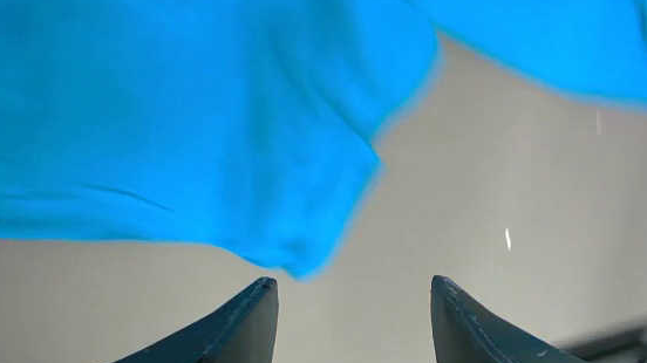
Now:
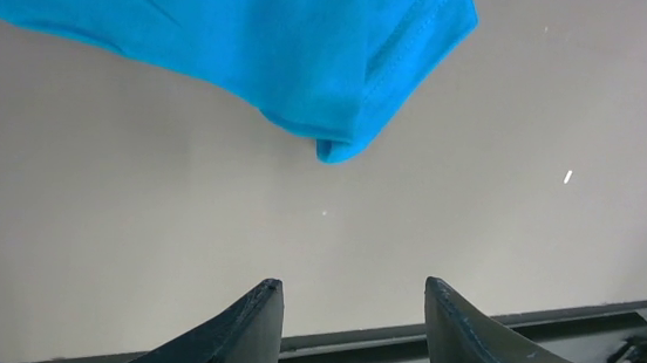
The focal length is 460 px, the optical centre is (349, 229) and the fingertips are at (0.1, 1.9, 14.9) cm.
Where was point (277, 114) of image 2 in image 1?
[250, 257]
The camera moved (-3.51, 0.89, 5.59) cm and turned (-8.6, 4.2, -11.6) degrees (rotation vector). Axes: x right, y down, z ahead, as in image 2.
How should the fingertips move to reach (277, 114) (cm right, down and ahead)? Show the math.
In image 1: (250, 257)
Lens distortion: small
Corrected for the turn = (250, 257) rotated by (8.6, -4.2, 11.6) degrees = (217, 164)
Disparity in x = 217 - 277 = -60 px
Pixels from centre = 217 - 349 = -132 px
Depth = (focal length · move right - pixels from centre · move ahead) / disparity = (460 · (-3.51) - (-132) · 5.59) / (-60) = (-1614.6 - (-737.88)) / (-60) = -876.72 / (-60) = 14.6 cm
Right of the camera = (x - centre x) · depth / focal length = (277 - 349) · 14.6 / 460 = -2.3 cm
Down from the camera = (y - centre y) · depth / focal length = (114 - 229) · 14.6 / 460 = -3.6 cm
From the fingertips = (right, down, depth) - fingertips = (-2.3, -3.6, 14.6) - (0.1, 1.9, 14.9) = (-2.4, -5.5, -0.3) cm
Between the fingers? no
